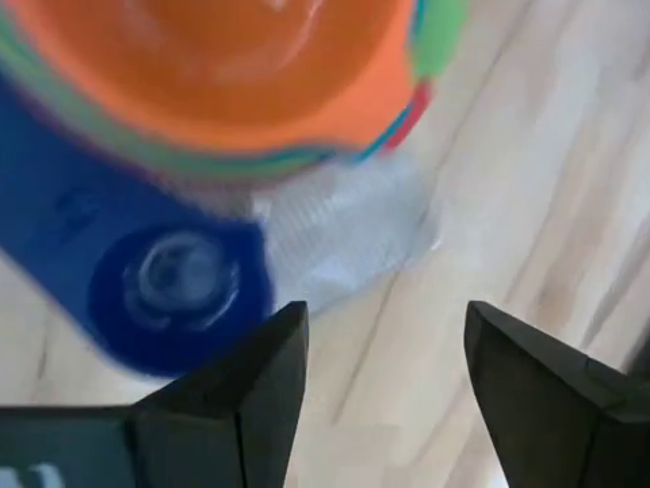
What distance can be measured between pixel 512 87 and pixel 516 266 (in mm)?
77

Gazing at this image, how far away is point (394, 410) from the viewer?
0.199m

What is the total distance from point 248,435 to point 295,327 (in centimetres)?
2.9

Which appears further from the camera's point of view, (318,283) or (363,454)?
(363,454)

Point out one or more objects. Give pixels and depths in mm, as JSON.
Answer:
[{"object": "dark blue handle", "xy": [72, 258], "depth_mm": 139}, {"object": "orange cup", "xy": [226, 61], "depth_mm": 133}]

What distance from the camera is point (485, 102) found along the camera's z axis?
6.46 inches

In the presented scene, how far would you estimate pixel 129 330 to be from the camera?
5.95 inches

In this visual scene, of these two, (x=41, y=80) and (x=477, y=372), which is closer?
(x=477, y=372)

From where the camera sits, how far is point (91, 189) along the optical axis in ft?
0.442

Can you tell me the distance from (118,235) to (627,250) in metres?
0.229

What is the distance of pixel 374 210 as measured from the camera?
0.165m

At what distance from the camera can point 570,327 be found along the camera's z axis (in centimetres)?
21.7

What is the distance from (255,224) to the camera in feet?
0.501

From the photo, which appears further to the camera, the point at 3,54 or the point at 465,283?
the point at 465,283

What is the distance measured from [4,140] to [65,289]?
0.154 feet

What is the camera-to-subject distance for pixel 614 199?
19.8 cm

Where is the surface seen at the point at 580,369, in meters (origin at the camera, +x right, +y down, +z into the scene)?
(0.041, 0.020, 0.067)

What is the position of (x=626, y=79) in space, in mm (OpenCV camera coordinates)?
(129, -70, 179)
